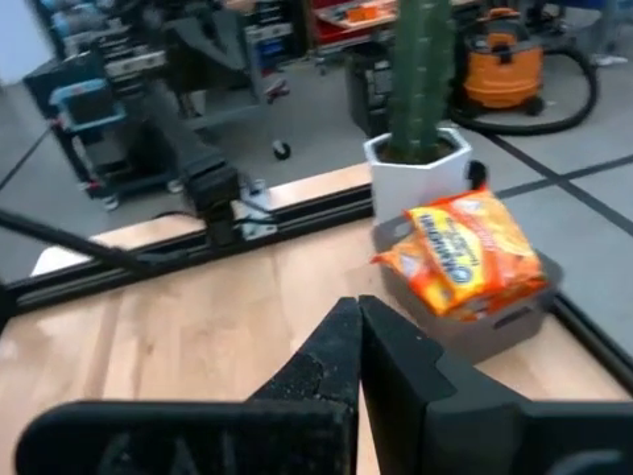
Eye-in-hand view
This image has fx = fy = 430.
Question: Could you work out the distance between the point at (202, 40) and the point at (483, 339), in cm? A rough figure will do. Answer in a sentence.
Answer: Measured point to point, the point at (202, 40) and the point at (483, 339) are 39 cm apart.

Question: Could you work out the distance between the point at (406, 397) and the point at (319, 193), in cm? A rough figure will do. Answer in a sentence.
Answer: Measured point to point, the point at (406, 397) and the point at (319, 193) are 72 cm apart.

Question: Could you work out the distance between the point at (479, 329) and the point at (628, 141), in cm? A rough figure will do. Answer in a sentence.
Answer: Measured point to point, the point at (479, 329) and the point at (628, 141) are 254 cm apart.

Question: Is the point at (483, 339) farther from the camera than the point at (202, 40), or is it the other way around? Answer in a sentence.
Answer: Between the point at (483, 339) and the point at (202, 40), the greater distance from the camera belongs to the point at (483, 339).

